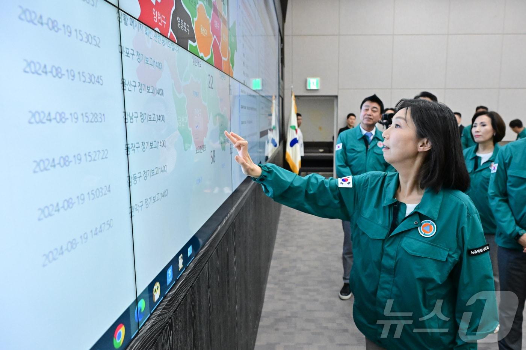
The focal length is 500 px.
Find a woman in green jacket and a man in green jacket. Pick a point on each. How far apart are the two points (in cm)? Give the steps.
Woman in green jacket: at (482, 170), depth ≈ 395.1 cm
Man in green jacket: at (358, 162), depth ≈ 415.3 cm
Offset across the image ≈ 95.7 cm
Depth offset = 415.3 − 395.1 = 20.2 cm
Straight-line distance = √(offset across the image² + depth offset²) = √(95.7² + 20.2²) = 97.8 cm
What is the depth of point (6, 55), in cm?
122.4
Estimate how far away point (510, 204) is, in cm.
309.6
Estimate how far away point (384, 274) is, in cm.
227.2
